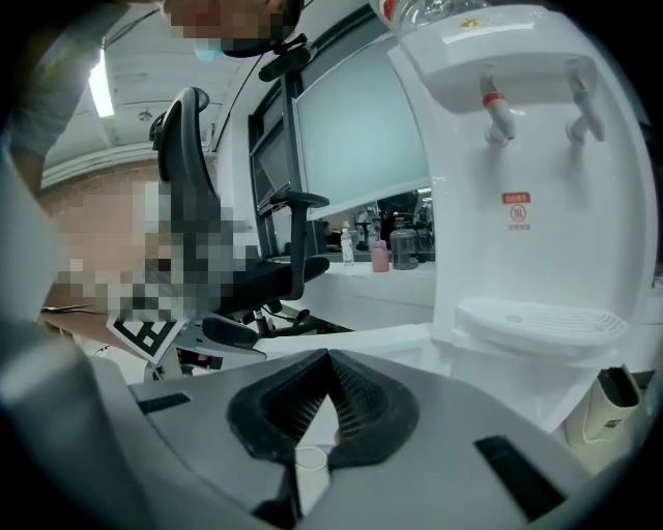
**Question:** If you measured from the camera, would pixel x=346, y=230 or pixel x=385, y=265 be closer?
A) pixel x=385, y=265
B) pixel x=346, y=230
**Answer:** A

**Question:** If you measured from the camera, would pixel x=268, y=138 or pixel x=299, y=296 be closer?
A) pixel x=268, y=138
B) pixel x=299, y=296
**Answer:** B

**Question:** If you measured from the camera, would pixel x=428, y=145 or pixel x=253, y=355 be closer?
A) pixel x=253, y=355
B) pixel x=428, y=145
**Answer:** B

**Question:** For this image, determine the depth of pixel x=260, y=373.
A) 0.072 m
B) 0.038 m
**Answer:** A

